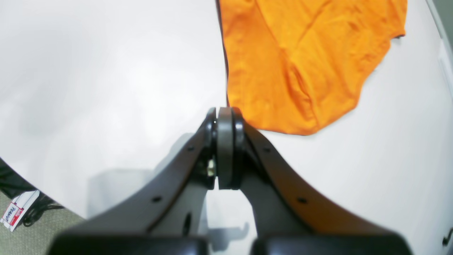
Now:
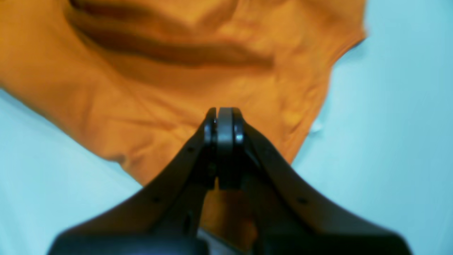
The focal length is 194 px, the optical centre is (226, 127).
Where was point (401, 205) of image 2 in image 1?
[380, 221]
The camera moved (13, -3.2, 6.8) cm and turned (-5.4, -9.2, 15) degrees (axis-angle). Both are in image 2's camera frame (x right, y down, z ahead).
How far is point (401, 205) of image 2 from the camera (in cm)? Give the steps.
In image 1: (380, 221)
Lens distortion: small
Without the rotation = (380, 221) rotated by (5.4, 9.2, -15) degrees = (453, 161)
Shift in x = 453 − 401 = 52 px
Pixels from centre = 453 − 226 = 227 px
Depth = (focal length × move right − pixels from centre × move ahead) / shift = (194 × 13 − 227 × 6.8) / 52 = (2522 − 1543.6) / 52 = 978.4 / 52 = 18.8 cm
